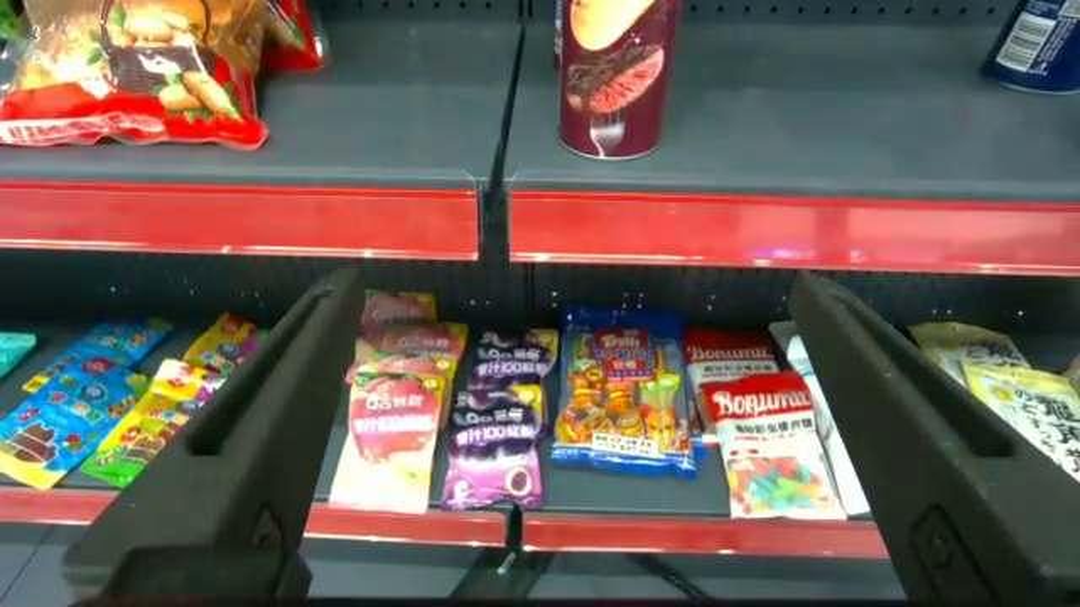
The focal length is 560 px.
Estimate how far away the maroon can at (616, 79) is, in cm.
31.7
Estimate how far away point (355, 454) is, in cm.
64.4
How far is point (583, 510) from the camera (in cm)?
60.7
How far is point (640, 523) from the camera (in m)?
0.605
